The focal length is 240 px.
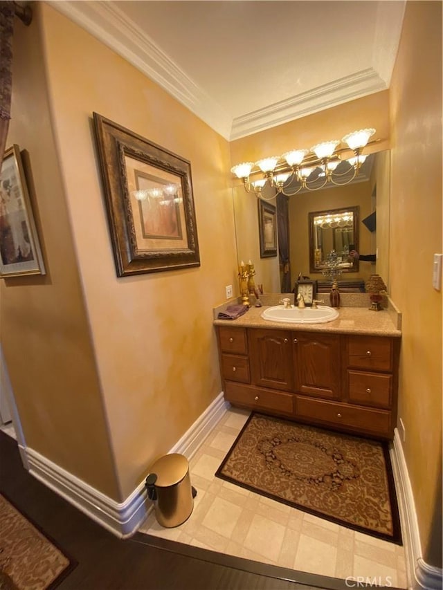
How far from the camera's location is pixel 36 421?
1.49 metres

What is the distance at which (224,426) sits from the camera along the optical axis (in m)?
1.96

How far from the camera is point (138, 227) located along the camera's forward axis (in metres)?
1.30

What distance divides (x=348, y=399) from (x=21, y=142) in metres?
2.36

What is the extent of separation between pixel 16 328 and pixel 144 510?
1266 millimetres

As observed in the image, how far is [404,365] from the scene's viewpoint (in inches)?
52.6

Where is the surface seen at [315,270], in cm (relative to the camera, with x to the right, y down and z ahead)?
(85, -22, 212)

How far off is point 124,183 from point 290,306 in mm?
1573

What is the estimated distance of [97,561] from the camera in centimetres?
111

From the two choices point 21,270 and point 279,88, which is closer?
point 21,270

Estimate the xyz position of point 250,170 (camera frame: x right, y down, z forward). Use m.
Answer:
(0.25, -1.10, 2.08)

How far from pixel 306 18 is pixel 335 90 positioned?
66 cm

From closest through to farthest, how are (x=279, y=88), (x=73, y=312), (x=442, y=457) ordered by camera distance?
(x=442, y=457), (x=73, y=312), (x=279, y=88)

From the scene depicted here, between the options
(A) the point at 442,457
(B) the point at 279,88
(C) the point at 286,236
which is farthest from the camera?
(C) the point at 286,236

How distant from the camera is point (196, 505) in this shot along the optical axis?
1.35 meters

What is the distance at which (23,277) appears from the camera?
4.08 ft

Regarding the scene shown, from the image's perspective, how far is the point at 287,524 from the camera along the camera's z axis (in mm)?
1213

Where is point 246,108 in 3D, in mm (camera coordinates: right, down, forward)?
(205, -1508, 1909)

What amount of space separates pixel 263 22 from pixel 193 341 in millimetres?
1873

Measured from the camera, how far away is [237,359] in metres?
1.98

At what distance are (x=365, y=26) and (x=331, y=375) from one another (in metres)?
2.05

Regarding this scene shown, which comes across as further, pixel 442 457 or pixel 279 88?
pixel 279 88

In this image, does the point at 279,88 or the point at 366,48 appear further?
the point at 279,88
